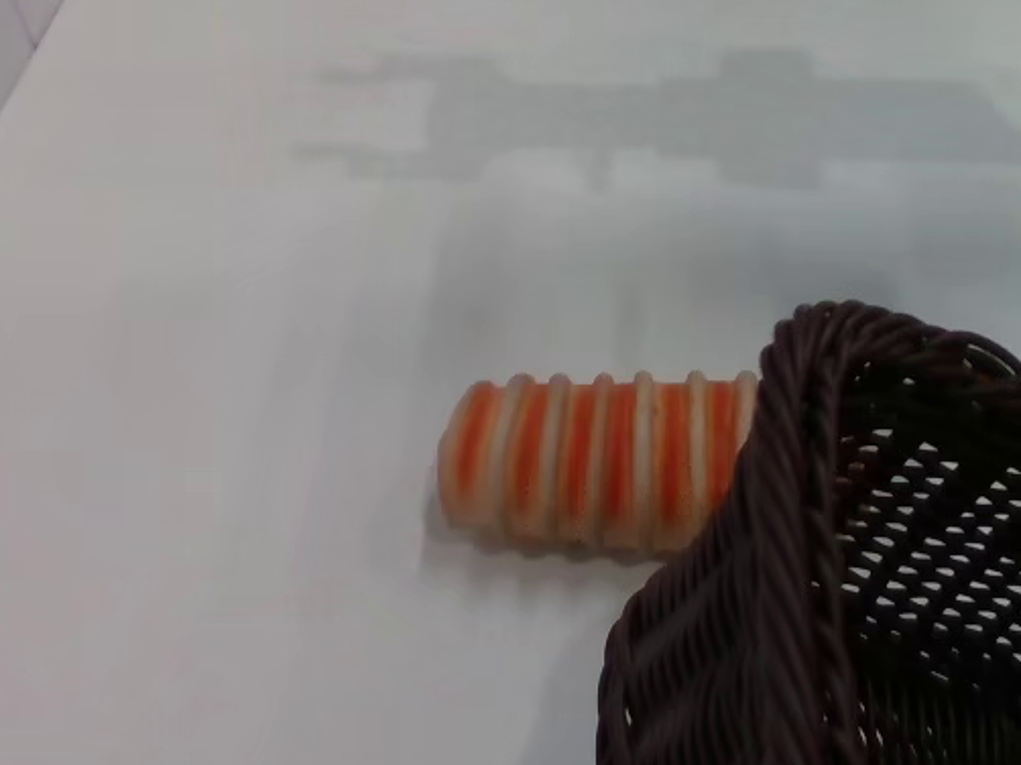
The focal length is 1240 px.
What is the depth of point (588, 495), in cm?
44.7
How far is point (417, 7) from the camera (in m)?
0.740
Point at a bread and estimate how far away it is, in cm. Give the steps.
Location: (584, 456)
Endpoints: (596, 379), (596, 554)
Span in pixels = 554 − 379 = 175 px
True span ≈ 6.6 cm
Distance = focal length × true span / span in pixels = 1240 × 6.6 / 175 = 46.8 cm
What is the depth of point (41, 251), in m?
0.610
